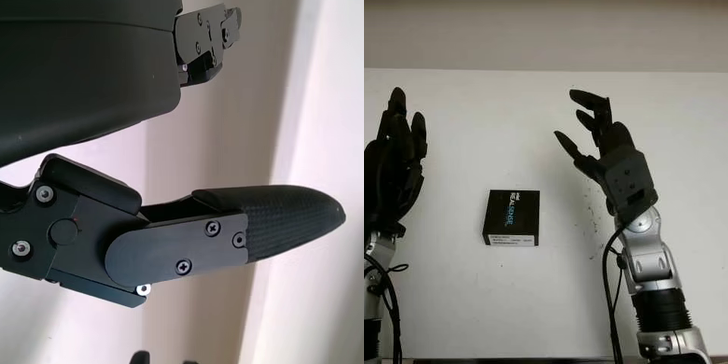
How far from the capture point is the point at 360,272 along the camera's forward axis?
651 mm

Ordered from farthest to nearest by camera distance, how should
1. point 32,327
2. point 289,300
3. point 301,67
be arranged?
1. point 289,300
2. point 301,67
3. point 32,327

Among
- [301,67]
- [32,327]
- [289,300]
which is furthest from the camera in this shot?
[289,300]

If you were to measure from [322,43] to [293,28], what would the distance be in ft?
0.182

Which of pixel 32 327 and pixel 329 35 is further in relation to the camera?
pixel 329 35

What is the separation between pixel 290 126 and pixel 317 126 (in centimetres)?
7.1

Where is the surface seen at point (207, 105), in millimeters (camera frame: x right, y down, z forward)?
(34, -103, 500)

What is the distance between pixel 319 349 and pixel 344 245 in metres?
0.251

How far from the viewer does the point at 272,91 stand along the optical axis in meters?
0.497

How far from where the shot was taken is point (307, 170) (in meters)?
0.569

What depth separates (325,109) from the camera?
52.8 centimetres

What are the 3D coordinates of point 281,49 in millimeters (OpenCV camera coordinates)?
(124, -166, 473)

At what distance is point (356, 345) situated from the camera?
0.730m

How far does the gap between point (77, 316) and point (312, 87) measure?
0.419m

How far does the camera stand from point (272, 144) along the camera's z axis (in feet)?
1.711

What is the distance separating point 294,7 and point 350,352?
643 millimetres

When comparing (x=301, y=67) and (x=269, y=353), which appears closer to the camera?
(x=301, y=67)

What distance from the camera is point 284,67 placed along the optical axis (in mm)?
482

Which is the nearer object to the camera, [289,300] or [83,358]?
[83,358]

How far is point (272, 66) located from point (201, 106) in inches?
4.01

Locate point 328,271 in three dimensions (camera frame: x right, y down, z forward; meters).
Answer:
(0.251, 0.154, 0.652)

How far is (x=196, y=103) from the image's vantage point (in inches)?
19.61

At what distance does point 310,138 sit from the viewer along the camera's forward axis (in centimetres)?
54.6
